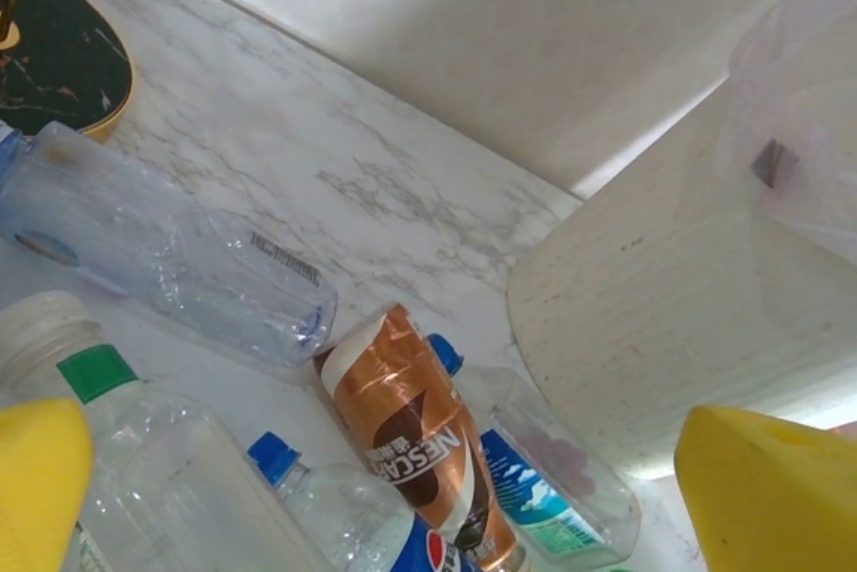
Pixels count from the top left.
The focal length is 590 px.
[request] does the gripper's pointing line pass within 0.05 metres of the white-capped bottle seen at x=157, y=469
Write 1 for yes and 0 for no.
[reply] 0
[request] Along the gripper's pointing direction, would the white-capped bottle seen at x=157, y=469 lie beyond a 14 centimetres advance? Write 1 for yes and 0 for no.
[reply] 0
